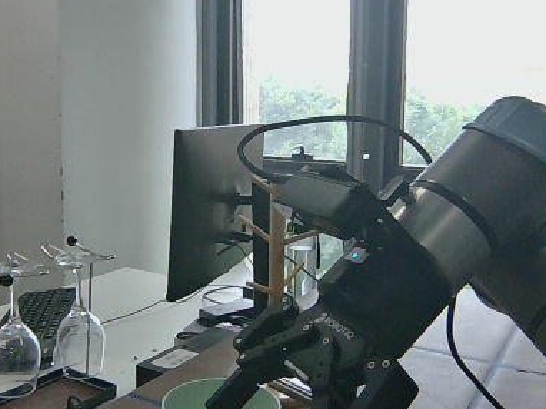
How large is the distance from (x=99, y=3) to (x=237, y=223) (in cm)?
155.4

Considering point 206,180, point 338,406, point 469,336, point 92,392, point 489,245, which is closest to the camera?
point 338,406

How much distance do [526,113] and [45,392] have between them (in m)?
0.912

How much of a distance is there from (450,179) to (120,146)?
97.37 inches

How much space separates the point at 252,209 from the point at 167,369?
0.458 metres

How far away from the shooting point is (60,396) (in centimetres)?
108.7

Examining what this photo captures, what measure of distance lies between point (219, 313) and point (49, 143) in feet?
4.367

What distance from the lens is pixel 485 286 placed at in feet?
1.820

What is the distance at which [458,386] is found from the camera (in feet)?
3.227

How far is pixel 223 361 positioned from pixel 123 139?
1942mm

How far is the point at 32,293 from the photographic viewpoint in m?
1.594

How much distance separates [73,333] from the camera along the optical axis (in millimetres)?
1077

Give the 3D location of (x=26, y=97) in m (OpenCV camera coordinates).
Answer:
(-0.952, -0.411, 2.509)

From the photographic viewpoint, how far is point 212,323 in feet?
4.834

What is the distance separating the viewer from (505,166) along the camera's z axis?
468 millimetres

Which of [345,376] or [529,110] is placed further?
[529,110]

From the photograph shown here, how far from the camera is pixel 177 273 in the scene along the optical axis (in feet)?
3.975

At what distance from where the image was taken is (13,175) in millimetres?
2584

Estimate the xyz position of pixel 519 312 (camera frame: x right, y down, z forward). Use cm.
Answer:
(18.8, 8.2, 52.3)

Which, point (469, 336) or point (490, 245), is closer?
point (490, 245)

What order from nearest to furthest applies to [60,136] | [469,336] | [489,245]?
[489,245], [469,336], [60,136]

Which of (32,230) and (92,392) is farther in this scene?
(32,230)

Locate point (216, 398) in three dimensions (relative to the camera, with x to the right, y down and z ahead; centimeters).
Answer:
(-4.2, 14.4, 49.9)
